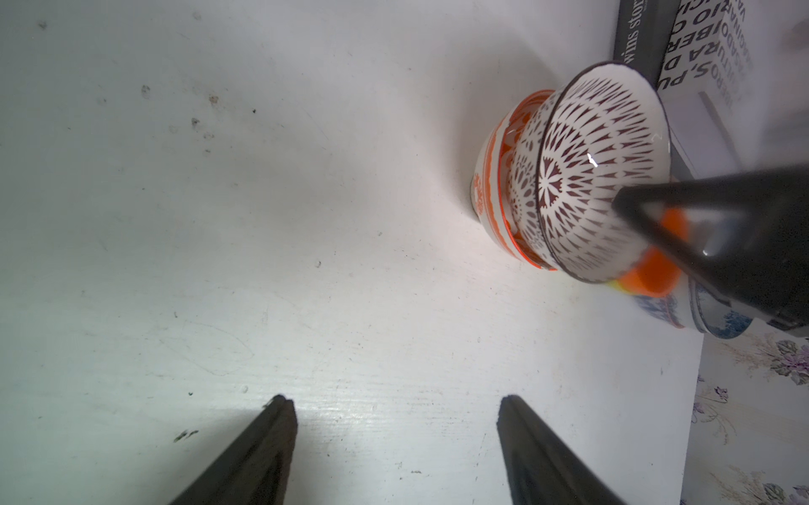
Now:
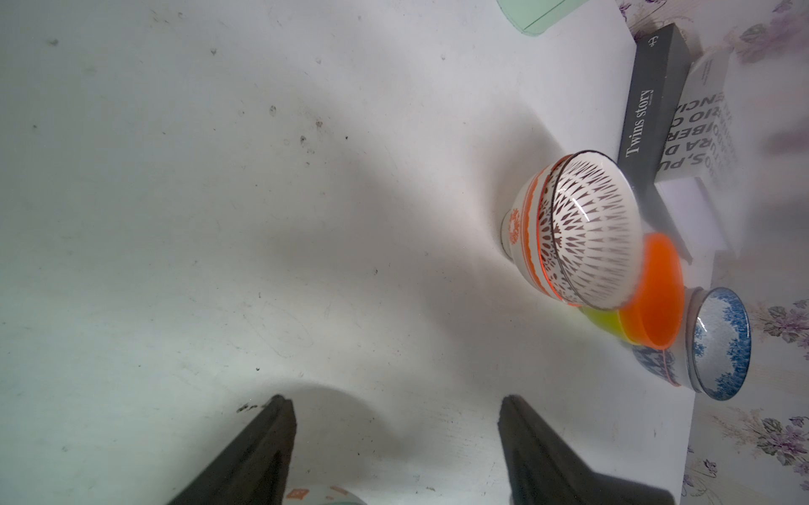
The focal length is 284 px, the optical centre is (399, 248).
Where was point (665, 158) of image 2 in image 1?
[664, 74]
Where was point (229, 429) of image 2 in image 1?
[169, 459]
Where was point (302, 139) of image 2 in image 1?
[194, 122]
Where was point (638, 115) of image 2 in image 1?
[632, 26]
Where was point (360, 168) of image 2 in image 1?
[279, 146]
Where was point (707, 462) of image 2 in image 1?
[718, 389]
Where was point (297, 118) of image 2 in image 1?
[182, 96]
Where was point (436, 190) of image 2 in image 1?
[382, 157]
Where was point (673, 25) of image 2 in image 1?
out of view
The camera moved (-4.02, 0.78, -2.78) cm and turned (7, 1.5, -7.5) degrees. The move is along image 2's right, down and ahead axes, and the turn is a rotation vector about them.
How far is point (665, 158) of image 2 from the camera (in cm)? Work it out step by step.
Match in image 1: (664, 74)
Lens distortion: small, but non-square pixels can throw off triangulation
Estimated depth ≈ 36.1 cm
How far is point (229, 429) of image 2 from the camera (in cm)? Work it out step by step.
Match in image 1: (169, 459)
Lens distortion: small, but non-square pixels can throw off triangulation
Estimated depth ≈ 15.6 cm
